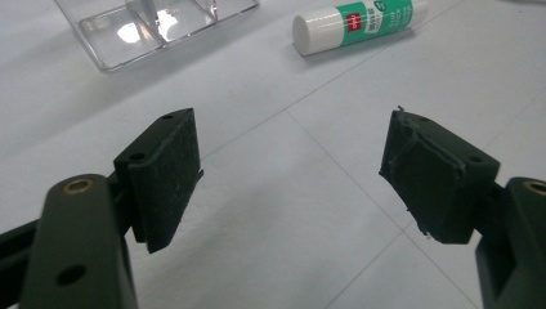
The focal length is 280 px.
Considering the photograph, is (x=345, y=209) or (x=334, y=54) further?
(x=334, y=54)

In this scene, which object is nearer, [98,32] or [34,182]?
[34,182]

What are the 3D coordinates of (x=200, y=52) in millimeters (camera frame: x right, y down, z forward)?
(-49, -70, 189)

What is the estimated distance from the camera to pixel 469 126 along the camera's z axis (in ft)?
0.565

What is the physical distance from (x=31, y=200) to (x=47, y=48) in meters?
0.108

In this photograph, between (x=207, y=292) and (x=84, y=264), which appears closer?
(x=84, y=264)

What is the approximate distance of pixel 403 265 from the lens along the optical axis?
131mm

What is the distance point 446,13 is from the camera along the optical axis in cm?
22.5

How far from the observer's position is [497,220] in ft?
0.230

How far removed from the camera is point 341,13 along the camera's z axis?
178 millimetres

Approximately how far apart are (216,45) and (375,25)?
0.355ft

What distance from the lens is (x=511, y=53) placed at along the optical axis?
0.207m

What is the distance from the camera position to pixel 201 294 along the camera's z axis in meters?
0.120

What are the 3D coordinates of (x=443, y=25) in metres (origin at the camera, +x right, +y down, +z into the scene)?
(0.134, -0.102, 0.218)

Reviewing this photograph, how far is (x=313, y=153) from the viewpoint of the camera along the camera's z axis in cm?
15.7

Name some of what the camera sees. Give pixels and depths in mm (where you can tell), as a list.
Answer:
- white-and-green glue stick (359, 22): 182 mm
- clear plastic organiser (155, 25)

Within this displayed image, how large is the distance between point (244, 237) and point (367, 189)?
6.9 cm
